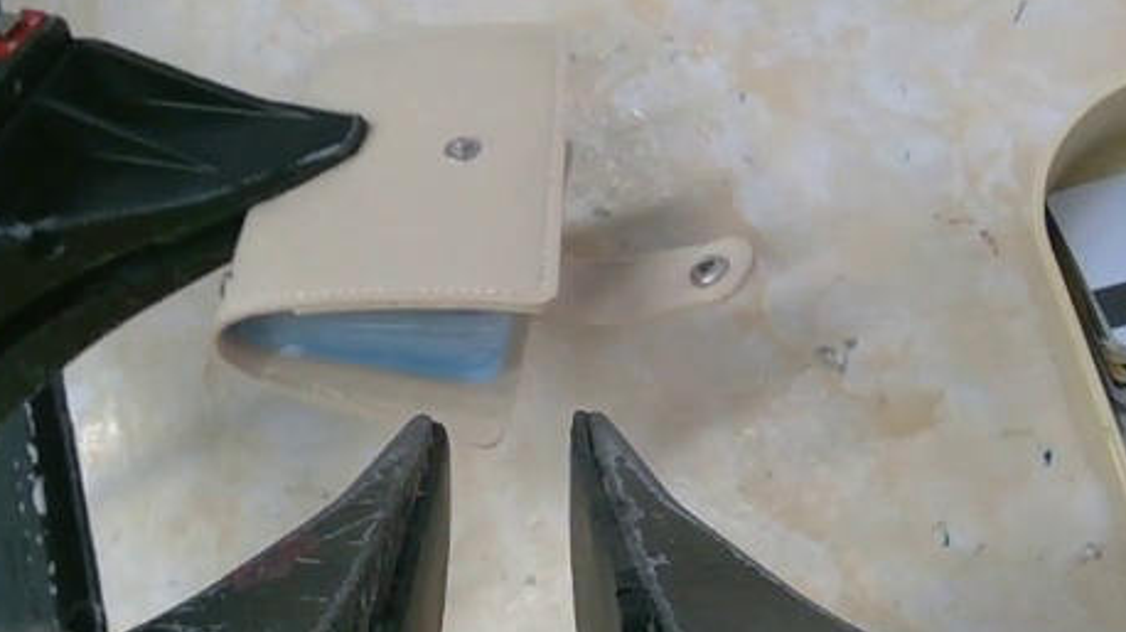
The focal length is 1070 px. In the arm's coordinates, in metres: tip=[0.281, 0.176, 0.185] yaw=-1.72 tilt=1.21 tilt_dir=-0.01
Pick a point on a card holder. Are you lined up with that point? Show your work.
Card holder: pixel (401, 266)
Going straight down, the gripper lands at: (722, 544)
Error right in the picture ≈ -0.048 m
Error up in the picture ≈ 0.052 m
Picture right, in the arm's axes = (cos(yaw), sin(yaw)) = (cos(-1.72), sin(-1.72)) = (-0.149, -0.989)
Picture up, in the arm's axes = (-sin(yaw), cos(yaw)) = (0.989, -0.149)
Move = error right × picture right + error up × picture up = -0.048 × (-0.149, -0.989) + 0.052 × (0.989, -0.149) = (0.059, 0.040) m
Target = tip + move = (0.281, 0.176) + (0.059, 0.040) = (0.340, 0.216) m
Distance to move = √(0.059² + 0.040²) = 0.071 m
Lined up (within 0.02 m)? 0.071 ≥ 0.02, so no
